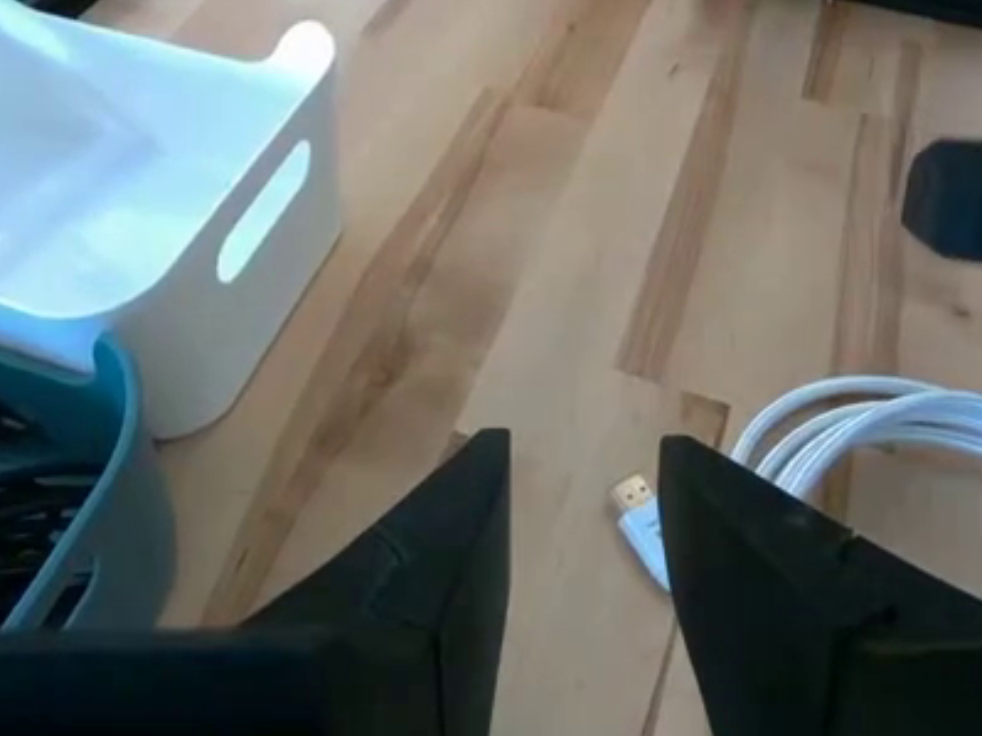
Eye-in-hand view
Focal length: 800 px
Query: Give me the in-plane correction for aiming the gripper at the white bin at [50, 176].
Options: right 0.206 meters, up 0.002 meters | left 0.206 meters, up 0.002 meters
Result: left 0.206 meters, up 0.002 meters
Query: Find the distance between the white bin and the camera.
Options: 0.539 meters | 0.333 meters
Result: 0.333 meters
